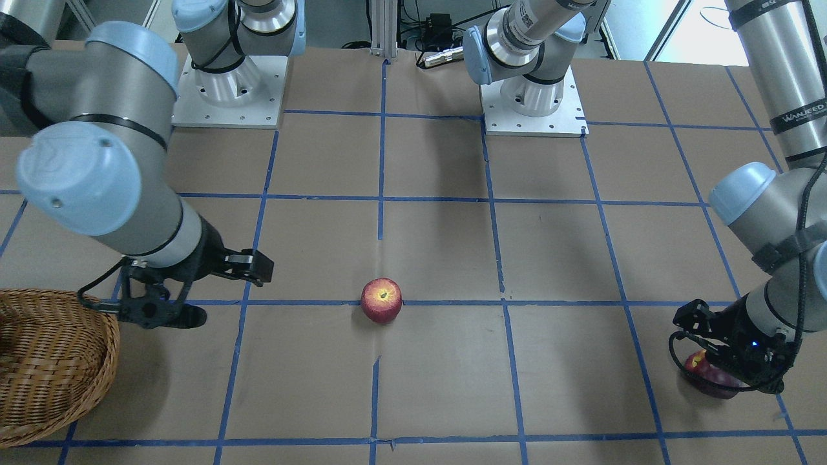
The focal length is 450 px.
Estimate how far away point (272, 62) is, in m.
1.146
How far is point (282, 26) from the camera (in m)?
0.890
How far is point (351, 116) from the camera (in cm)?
109.0
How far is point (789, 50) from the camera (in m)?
0.546
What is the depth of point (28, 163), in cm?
32.3
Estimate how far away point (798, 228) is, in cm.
48.7
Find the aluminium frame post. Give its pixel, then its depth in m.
(384, 14), 1.092 m
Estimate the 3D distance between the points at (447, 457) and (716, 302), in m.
0.610
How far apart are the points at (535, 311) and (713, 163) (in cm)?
60.4
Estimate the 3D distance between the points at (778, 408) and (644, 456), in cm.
27.1
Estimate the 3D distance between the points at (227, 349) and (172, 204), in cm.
46.6
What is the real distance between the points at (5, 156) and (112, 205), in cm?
93.7
